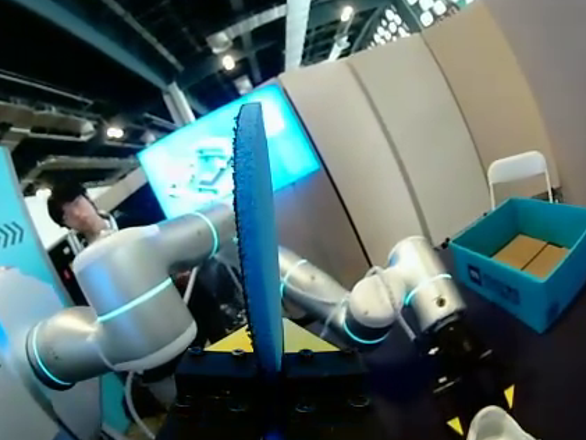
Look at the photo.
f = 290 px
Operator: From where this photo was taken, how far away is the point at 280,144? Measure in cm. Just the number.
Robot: 182.7
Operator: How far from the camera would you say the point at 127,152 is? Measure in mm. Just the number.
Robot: 5807
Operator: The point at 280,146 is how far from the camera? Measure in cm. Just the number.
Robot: 183.0
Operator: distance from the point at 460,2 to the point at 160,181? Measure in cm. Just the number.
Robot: 472.0
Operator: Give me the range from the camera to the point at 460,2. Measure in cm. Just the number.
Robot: 295.8
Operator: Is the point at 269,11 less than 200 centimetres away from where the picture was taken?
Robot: no
